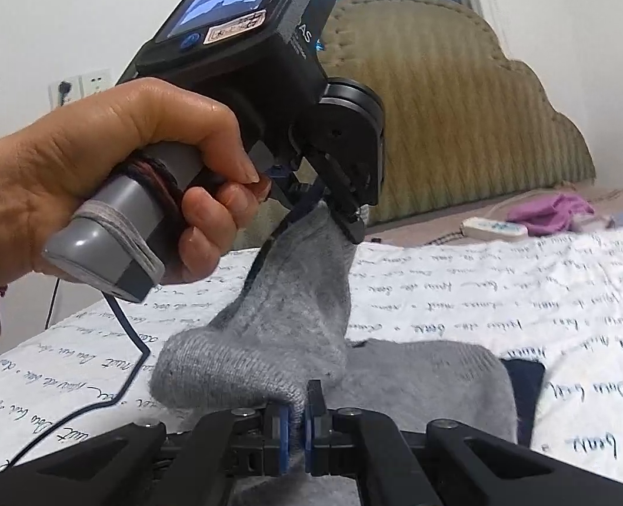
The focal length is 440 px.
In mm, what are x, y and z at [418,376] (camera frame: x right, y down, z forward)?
(85, 96, 329)

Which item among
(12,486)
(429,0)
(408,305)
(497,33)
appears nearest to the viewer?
(12,486)

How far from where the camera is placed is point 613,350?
32.2 cm

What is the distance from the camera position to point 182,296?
0.72 metres

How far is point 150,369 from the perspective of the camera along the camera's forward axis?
45.1cm

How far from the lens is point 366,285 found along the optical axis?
639 millimetres

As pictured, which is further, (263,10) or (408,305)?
(408,305)

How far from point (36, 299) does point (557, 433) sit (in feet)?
3.73

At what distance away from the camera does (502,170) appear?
62.32 inches

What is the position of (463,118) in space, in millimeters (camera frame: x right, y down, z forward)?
(548, -491, 1472)

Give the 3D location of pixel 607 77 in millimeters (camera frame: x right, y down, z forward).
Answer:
(1497, -912, 1719)

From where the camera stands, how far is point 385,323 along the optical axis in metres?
0.49

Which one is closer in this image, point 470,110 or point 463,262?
point 463,262

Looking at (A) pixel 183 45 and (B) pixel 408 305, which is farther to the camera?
(B) pixel 408 305

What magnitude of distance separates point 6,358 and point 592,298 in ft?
2.54

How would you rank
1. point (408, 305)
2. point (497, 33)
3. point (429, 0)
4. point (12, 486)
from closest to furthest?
point (12, 486) → point (408, 305) → point (429, 0) → point (497, 33)

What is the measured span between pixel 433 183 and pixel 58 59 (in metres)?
1.22

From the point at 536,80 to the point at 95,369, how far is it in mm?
1970

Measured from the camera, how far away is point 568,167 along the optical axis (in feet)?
5.91

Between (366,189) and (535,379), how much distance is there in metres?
0.20

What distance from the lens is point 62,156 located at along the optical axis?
0.14 m

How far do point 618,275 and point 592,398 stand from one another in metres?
0.32

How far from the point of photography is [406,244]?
1.10 metres
